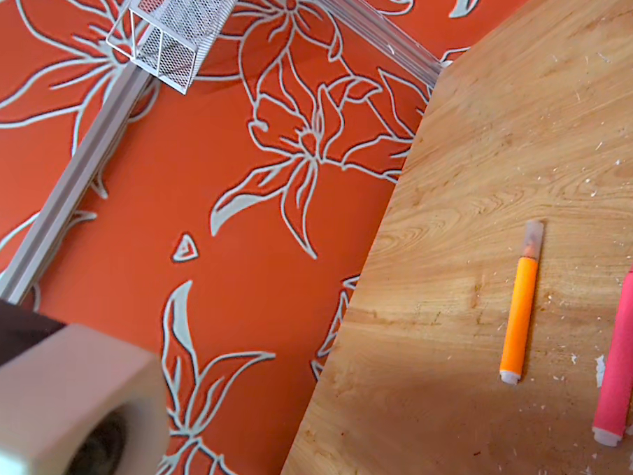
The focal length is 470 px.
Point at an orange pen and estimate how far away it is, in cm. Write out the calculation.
Position in the image: (519, 315)
Opposite edges: (509, 383), (537, 220)
Size in pixels = √((537 − 509)² + (383 − 220)²) = 165 px
Actual size ≈ 13.6 cm
Distance = focal length × actual size / size in pixels = 470 × 13.6 / 165 = 38.7 cm
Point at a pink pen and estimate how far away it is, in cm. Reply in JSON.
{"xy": [625, 343], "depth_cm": 27.8}
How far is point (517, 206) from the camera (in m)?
0.463
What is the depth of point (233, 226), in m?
0.734
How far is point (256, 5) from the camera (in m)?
0.783
